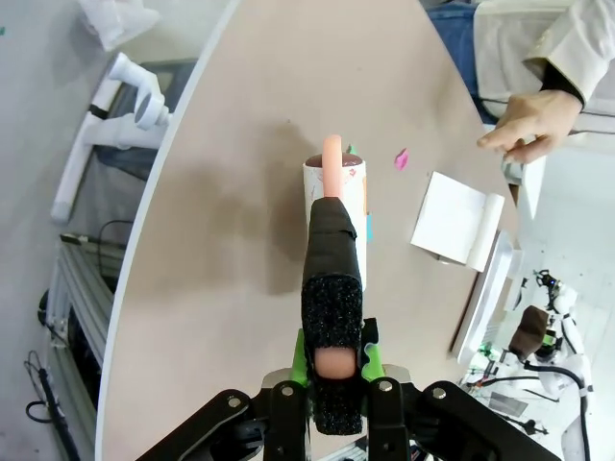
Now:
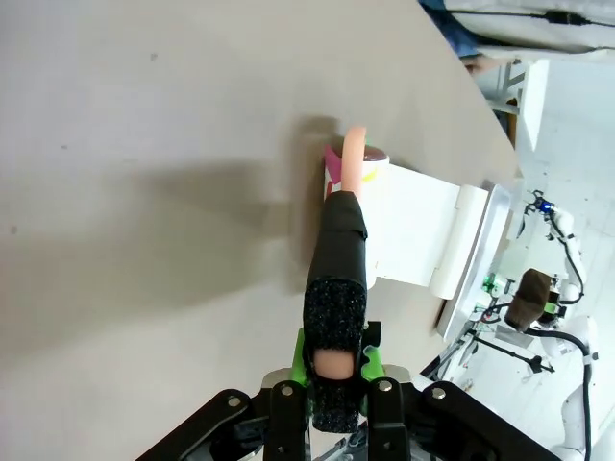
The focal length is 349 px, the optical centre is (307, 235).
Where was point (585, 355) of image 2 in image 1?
[581, 388]
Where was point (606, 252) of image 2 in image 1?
[600, 323]
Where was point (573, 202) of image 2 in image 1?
[568, 277]
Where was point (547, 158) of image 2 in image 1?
[544, 237]
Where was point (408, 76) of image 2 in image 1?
[452, 125]
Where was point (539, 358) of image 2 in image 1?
[533, 422]
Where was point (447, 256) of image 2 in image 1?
[478, 243]
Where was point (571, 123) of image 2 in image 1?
[568, 202]
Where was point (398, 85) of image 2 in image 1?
[447, 130]
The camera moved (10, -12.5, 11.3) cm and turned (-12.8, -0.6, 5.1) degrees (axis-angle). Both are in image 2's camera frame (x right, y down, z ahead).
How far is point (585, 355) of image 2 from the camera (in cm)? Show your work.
Same point in image 1: (581, 388)
Lens distortion: too large to triangulate
Estimated depth ≈ 75.1 cm
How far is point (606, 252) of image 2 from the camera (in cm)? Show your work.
Same point in image 1: (600, 323)
Lens distortion: too large to triangulate
Estimated depth ≈ 271.1 cm
